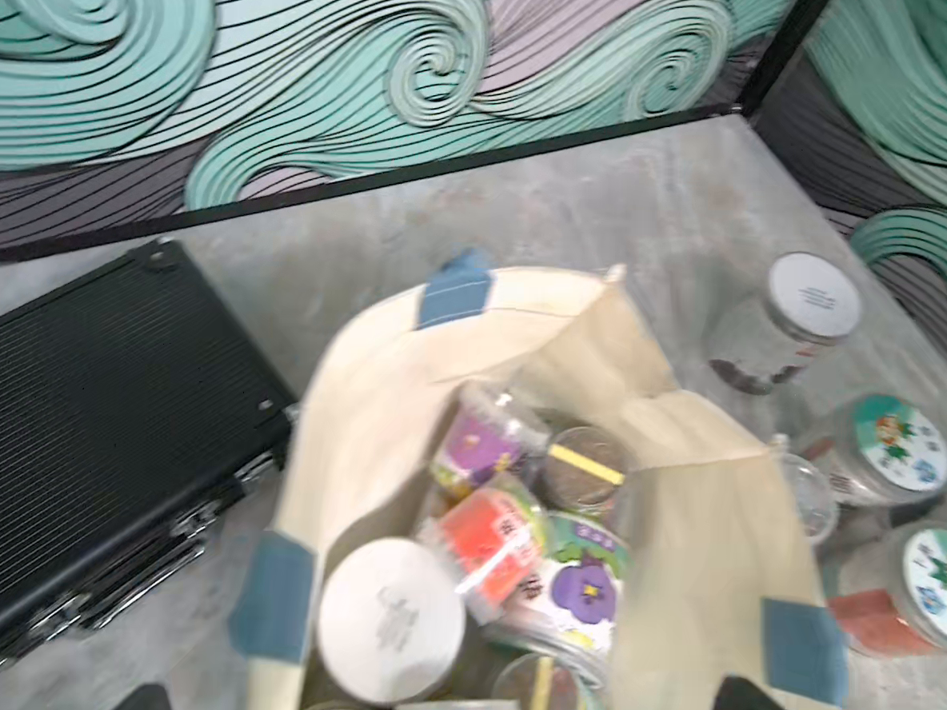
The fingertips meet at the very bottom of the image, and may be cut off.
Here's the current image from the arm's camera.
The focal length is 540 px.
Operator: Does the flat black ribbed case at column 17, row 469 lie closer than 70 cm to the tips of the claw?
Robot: yes
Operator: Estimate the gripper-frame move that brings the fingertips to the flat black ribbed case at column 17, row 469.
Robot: left 27.9 cm / down 11.3 cm / forward 23.2 cm
